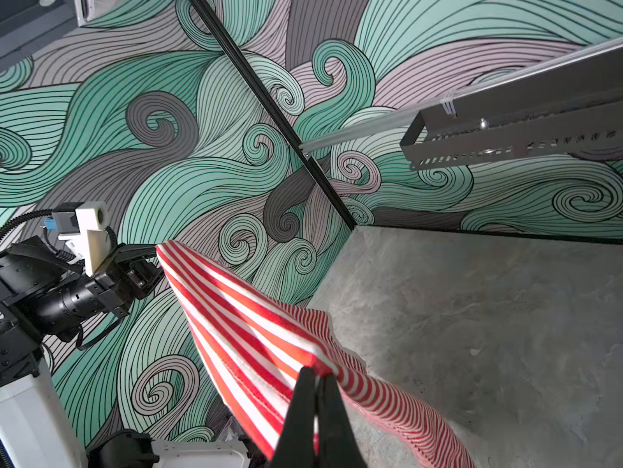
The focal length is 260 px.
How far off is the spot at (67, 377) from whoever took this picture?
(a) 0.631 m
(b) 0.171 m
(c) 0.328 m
a
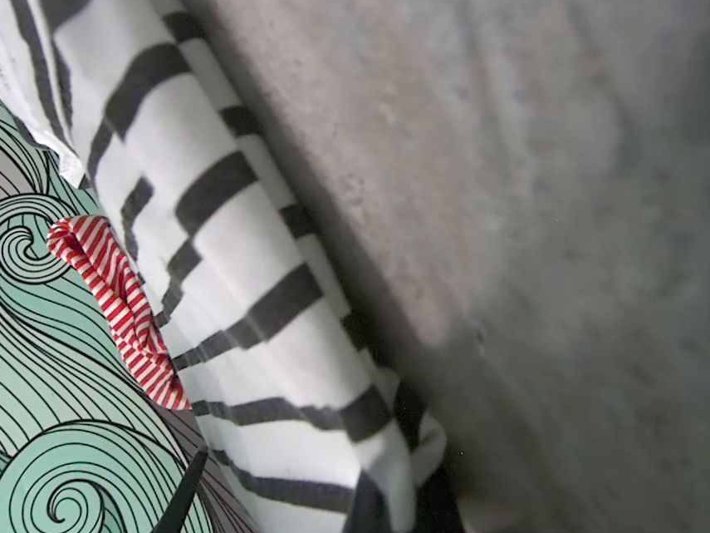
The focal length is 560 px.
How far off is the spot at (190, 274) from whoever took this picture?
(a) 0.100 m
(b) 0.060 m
a
